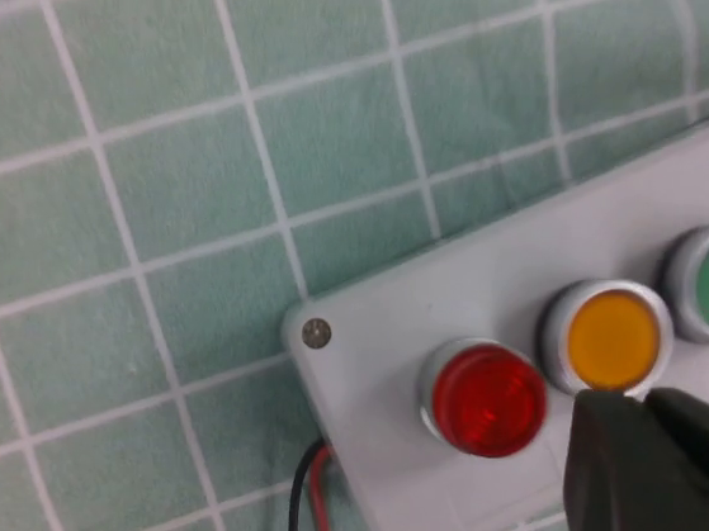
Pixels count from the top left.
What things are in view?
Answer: Button panel, wires, gridded surface, dark gripper tips
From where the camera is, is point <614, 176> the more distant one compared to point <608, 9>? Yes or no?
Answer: no
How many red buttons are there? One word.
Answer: One
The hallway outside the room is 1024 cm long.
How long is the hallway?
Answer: 1024 cm
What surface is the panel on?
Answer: It is on a green surface marked with a grid of pale lines.
